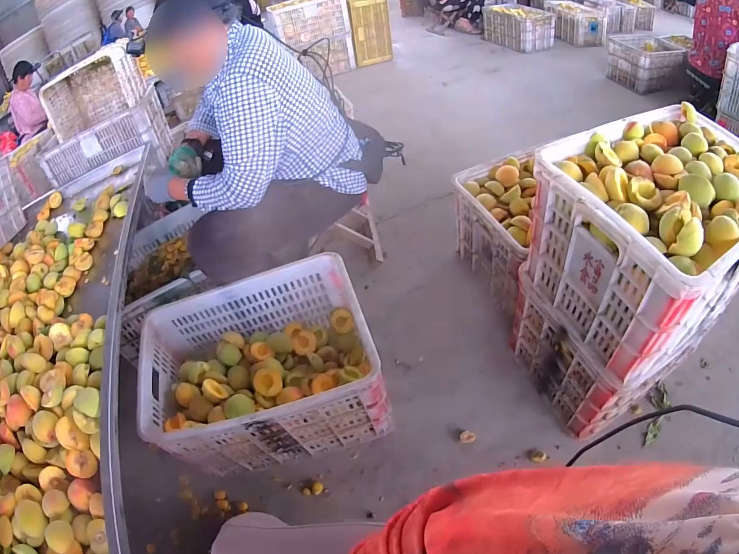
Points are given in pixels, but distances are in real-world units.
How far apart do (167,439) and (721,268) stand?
1.01m

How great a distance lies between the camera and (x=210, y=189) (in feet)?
2.84

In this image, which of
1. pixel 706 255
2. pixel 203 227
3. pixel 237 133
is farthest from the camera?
pixel 203 227

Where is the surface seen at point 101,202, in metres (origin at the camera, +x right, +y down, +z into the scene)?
(-0.848, -0.214, 1.053)

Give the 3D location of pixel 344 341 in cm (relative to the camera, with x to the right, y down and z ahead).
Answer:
(-6.3, 16.4, 101.5)

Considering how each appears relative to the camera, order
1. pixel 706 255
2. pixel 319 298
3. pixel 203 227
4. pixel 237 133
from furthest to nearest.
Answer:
pixel 319 298
pixel 203 227
pixel 237 133
pixel 706 255

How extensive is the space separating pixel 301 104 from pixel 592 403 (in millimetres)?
916

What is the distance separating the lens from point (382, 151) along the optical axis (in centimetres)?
110.6

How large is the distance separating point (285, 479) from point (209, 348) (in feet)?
1.37

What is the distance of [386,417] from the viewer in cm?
90.5

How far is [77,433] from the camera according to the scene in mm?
536

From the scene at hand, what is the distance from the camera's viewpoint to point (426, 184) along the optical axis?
1589mm

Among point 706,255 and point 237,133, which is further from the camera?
point 237,133

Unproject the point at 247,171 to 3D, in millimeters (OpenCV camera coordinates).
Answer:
(-270, -227, 837)

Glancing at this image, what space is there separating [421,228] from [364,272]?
0.29 m

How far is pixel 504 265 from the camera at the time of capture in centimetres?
93.6

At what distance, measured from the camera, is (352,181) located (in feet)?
3.42

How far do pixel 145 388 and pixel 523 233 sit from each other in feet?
3.07

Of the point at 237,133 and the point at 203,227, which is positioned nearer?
the point at 237,133

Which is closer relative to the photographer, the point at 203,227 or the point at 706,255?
the point at 706,255

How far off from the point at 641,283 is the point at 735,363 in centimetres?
73.0

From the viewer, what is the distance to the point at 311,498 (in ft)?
2.76

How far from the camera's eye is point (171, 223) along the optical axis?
1259 mm
